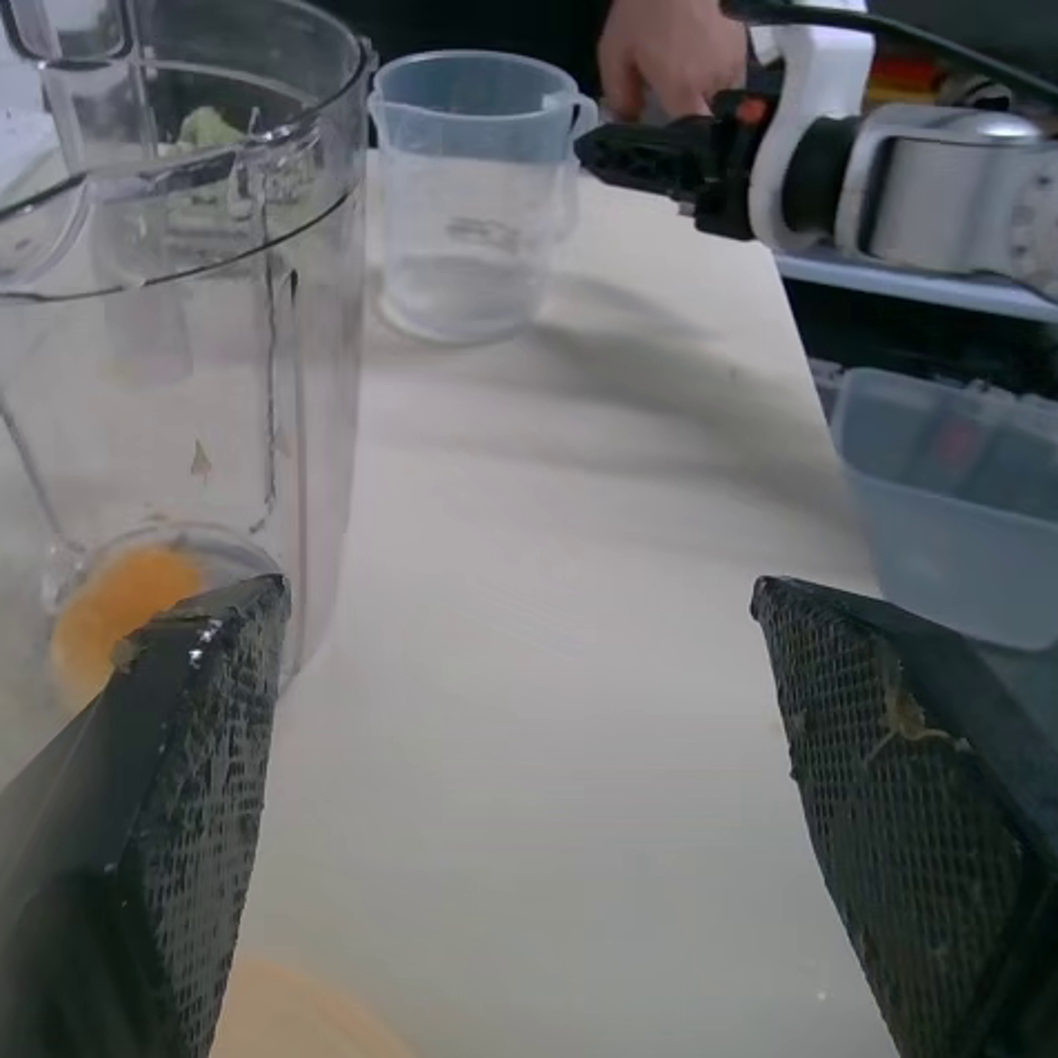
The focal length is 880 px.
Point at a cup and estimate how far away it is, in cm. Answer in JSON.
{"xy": [478, 127], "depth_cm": 36.7}
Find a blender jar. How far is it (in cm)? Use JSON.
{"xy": [50, 290], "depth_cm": 13.0}
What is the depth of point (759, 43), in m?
0.369
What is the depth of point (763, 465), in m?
0.375
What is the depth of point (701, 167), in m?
0.385
